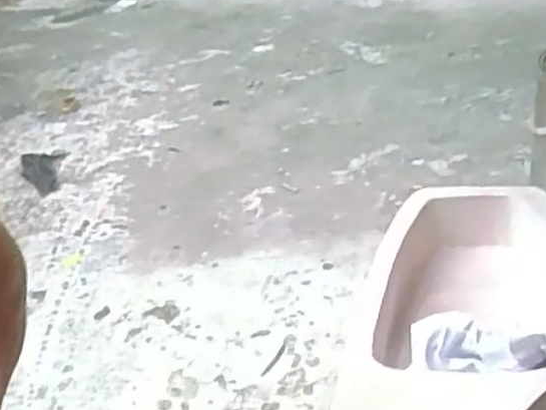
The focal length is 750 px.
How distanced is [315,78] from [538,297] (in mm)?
1002

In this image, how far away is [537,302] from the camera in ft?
2.818

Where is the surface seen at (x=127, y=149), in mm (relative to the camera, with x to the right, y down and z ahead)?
(-292, -111, 1502)

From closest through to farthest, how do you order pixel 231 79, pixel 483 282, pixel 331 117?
pixel 483 282 → pixel 331 117 → pixel 231 79

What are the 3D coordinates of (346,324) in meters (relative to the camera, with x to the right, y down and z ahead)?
(0.092, 0.150, 0.946)

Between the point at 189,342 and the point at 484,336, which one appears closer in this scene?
the point at 484,336

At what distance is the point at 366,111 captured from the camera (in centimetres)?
158.0

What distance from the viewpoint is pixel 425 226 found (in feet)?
3.106

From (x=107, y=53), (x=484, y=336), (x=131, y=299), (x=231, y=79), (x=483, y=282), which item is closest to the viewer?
(x=484, y=336)

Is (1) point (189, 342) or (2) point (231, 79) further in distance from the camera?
(2) point (231, 79)

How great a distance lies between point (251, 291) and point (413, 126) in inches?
23.96

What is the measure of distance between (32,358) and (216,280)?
27.4cm

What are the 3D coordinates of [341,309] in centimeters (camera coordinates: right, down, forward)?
(8.9, 13.6, 97.6)

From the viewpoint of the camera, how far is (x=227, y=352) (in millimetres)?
926

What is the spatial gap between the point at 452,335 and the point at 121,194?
2.555 ft

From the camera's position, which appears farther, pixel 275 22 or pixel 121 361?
pixel 275 22

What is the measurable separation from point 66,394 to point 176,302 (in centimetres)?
20.1

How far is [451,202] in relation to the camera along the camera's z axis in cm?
93.2

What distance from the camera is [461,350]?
2.302 feet

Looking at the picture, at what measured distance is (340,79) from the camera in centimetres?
174.8

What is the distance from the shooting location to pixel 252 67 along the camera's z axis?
1819mm

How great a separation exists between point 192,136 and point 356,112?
1.133 feet

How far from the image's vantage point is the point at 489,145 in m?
1.359
